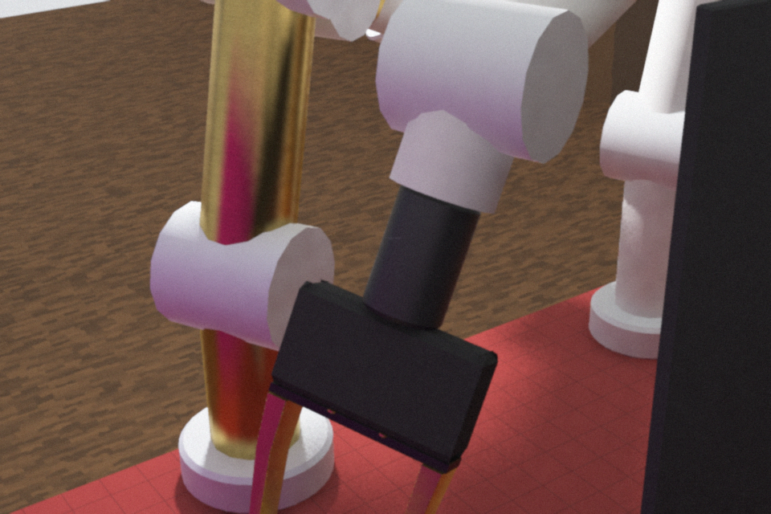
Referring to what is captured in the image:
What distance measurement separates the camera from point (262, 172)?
0.81 meters

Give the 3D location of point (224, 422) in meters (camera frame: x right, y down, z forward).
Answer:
(-0.124, 0.128, 0.888)

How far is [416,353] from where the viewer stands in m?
0.64

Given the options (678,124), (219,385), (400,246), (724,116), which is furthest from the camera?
(678,124)

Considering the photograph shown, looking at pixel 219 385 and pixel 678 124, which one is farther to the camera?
pixel 678 124

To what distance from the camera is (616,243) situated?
2.94 m

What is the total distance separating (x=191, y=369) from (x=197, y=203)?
1.61 meters

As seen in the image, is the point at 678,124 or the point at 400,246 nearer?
the point at 400,246

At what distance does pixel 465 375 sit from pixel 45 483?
5.391ft

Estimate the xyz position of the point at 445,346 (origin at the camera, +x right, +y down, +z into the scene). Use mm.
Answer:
(33, 49, 632)

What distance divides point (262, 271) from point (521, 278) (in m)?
2.02

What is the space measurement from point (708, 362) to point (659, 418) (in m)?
0.03

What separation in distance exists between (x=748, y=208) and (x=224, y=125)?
44.4 cm

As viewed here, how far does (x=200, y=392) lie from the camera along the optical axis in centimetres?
235.1

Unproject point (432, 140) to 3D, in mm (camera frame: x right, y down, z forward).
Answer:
(25, -62, 612)

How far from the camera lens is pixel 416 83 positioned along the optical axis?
611mm

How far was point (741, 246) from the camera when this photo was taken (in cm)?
46.0

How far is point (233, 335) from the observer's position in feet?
2.78

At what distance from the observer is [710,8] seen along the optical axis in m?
0.40

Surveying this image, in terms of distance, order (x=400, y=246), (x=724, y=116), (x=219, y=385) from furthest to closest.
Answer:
1. (x=219, y=385)
2. (x=400, y=246)
3. (x=724, y=116)

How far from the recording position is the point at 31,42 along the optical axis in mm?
4659

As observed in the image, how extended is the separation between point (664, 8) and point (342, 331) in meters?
0.52

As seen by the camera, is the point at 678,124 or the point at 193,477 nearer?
the point at 193,477
